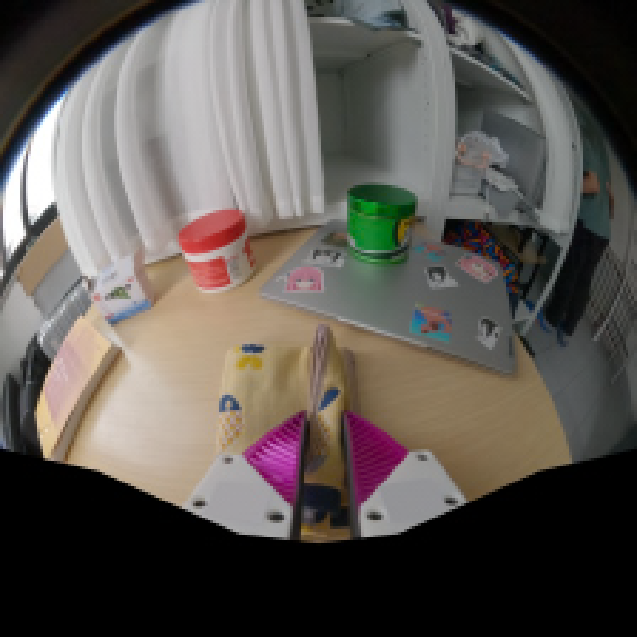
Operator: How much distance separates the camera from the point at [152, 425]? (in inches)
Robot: 8 inches
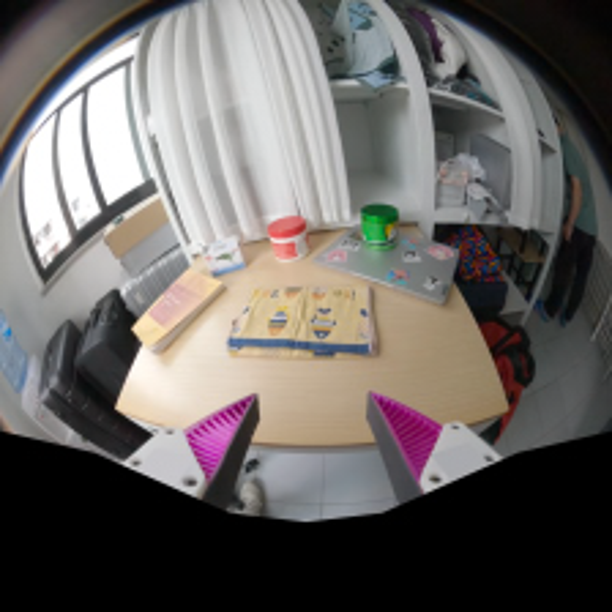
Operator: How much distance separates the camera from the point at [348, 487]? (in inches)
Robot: 30 inches
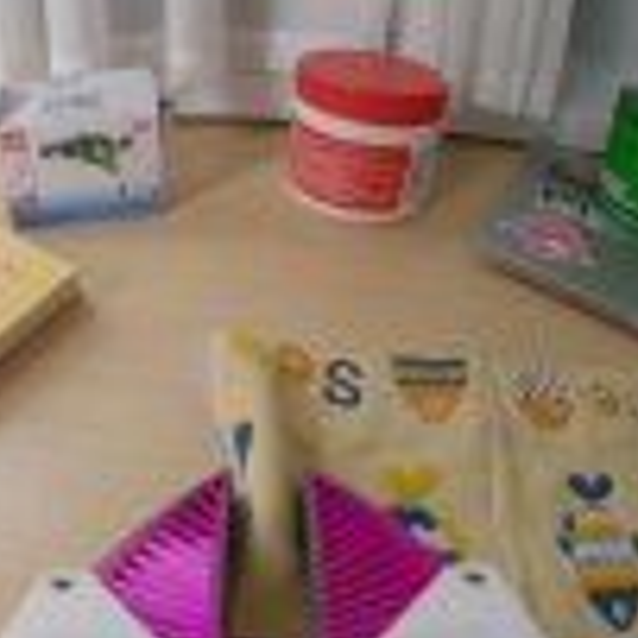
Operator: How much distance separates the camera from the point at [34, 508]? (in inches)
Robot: 7 inches
